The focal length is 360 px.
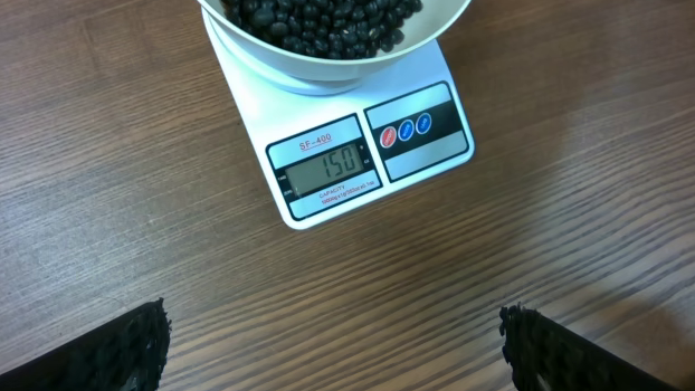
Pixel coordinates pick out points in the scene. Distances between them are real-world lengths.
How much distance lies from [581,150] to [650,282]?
127 mm

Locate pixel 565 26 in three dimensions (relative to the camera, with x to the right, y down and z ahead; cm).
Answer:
(18.9, -14.6, 31.1)

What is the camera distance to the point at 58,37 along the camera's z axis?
0.246 metres

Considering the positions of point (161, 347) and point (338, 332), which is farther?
point (338, 332)

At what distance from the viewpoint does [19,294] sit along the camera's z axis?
23.1 centimetres

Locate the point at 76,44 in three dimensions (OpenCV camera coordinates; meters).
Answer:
(-0.188, -0.105, 0.248)

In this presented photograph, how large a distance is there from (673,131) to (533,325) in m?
0.348

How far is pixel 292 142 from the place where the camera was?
246 millimetres

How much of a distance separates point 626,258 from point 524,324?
284mm

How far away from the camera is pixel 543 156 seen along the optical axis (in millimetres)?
299

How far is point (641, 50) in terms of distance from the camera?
1.056 ft

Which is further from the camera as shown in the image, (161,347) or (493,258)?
(493,258)

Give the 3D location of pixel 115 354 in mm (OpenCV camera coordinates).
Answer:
(-47, 32, 72)

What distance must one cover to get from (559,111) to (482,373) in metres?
0.223

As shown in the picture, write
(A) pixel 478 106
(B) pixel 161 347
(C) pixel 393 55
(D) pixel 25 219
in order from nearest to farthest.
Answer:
1. (B) pixel 161 347
2. (C) pixel 393 55
3. (D) pixel 25 219
4. (A) pixel 478 106

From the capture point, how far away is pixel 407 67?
0.851 ft

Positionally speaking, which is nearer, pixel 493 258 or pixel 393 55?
pixel 393 55

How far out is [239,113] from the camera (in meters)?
0.262

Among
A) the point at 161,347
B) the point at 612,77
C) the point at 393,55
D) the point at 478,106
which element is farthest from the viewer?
the point at 612,77

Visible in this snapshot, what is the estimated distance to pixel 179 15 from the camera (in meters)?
0.260

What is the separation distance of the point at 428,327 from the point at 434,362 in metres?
0.026

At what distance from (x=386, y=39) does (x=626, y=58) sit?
0.240 metres

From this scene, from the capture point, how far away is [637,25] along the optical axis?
323mm
